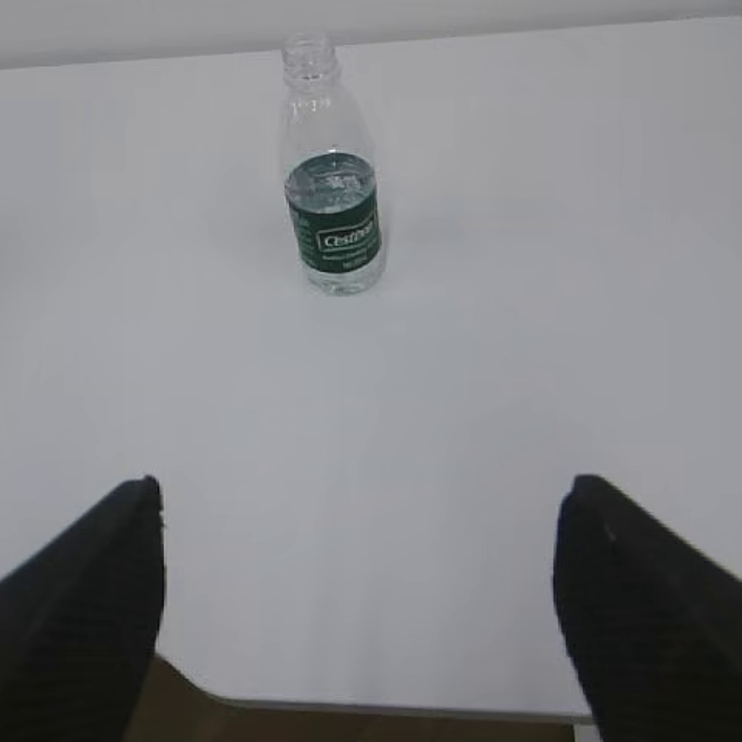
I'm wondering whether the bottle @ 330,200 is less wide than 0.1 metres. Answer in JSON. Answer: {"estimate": true}
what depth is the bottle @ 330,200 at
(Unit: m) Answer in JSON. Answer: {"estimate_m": 0.461}
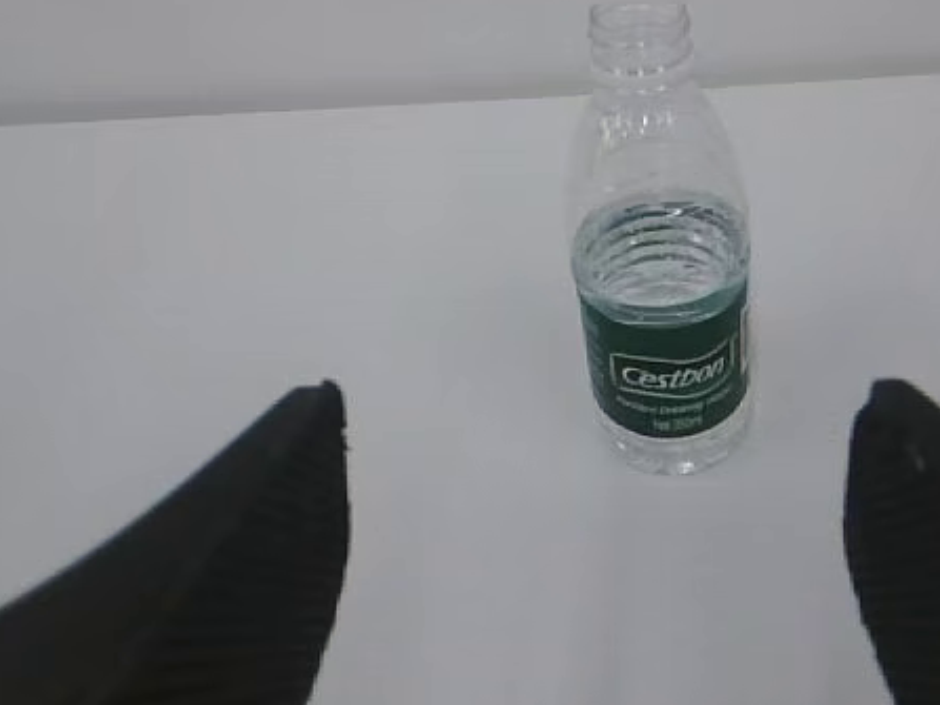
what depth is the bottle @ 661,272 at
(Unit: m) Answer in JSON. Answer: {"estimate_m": 0.328}
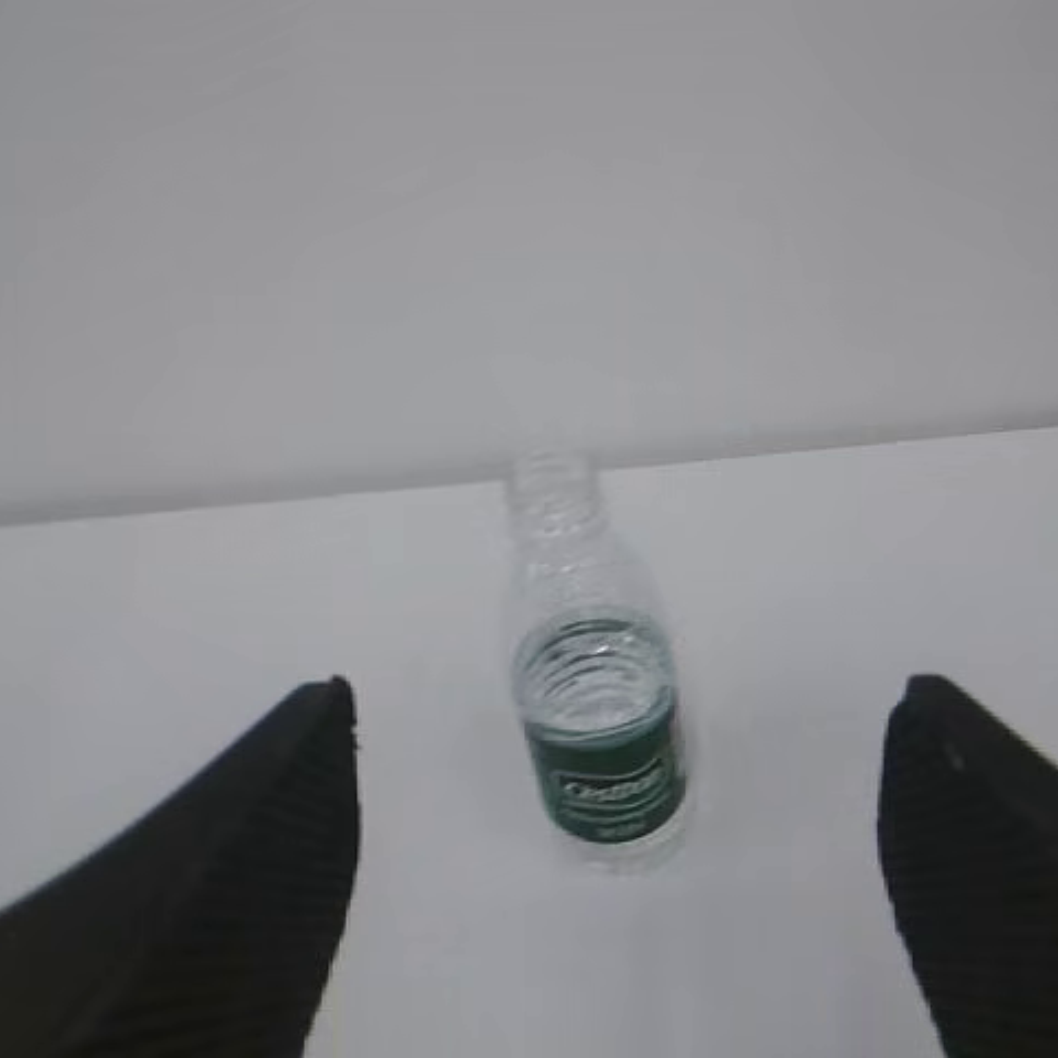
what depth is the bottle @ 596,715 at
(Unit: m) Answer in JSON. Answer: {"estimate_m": 0.368}
